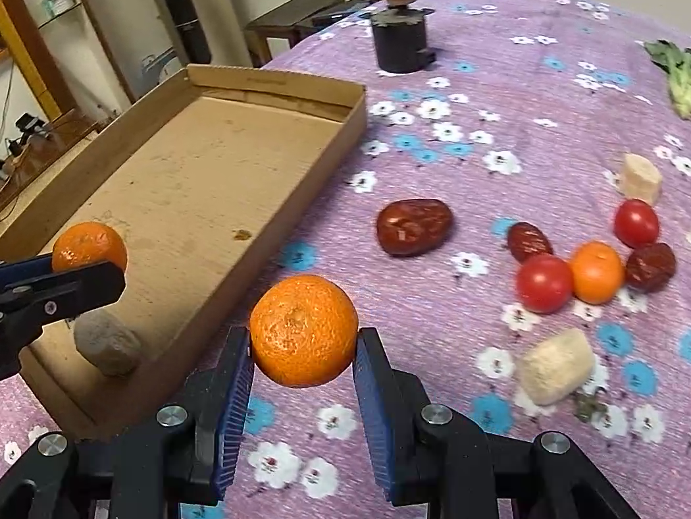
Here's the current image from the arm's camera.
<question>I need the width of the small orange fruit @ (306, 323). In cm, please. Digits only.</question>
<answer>3.1</answer>
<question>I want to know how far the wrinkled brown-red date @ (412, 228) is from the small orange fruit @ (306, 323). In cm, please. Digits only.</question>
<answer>12.4</answer>
